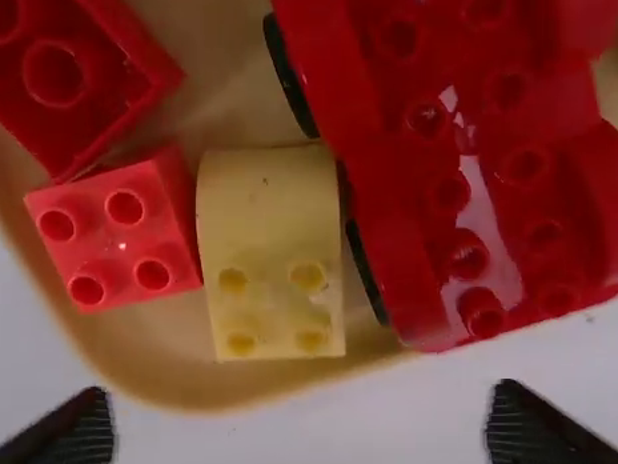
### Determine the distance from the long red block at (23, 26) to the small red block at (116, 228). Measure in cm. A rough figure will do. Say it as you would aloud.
Five centimetres

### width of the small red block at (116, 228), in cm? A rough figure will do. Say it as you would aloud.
Four centimetres

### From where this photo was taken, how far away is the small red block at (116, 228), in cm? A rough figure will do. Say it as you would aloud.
Twelve centimetres

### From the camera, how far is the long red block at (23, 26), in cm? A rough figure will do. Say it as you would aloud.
Ten centimetres

